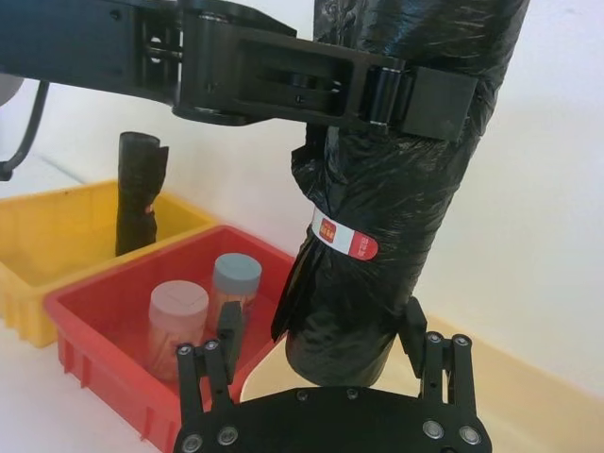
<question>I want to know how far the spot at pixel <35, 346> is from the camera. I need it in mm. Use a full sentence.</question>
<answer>The scene depth at the spot at pixel <35, 346> is 341 millimeters.</answer>
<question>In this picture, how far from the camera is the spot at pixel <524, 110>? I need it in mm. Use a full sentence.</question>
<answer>The distance between the lens and the spot at pixel <524, 110> is 335 millimeters.</answer>
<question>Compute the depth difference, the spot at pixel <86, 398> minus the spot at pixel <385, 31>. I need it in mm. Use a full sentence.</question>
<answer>The depth gap between the spot at pixel <385, 31> and the farther spot at pixel <86, 398> is 204 millimeters.</answer>
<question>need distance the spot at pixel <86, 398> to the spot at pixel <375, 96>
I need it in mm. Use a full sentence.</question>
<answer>Going straight from the spot at pixel <86, 398> to the spot at pixel <375, 96> covers 345 millimeters.</answer>
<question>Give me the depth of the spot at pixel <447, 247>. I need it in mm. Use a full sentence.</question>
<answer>Relative to the camera, the spot at pixel <447, 247> sits at a depth of 397 millimeters.</answer>
